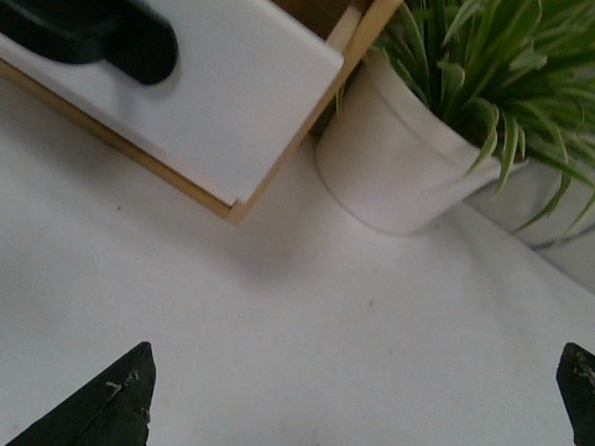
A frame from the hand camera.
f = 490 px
(1) Which would the camera see as farther away: the drawer near (220,90) or the white pot near (400,153)?
Solution: the white pot
(2) How much distance separates the camera from the surface at (205,46)? Measure in centimeters.
Solution: 18.6 centimeters
(3) If I drew a straight line from the surface at (429,311) to the surface at (459,335), how long would it be? Measure in centimeters.
Solution: 3.6 centimeters
(4) The surface at (429,311) — depth? Measure in centimeters.
Solution: 45.2 centimeters
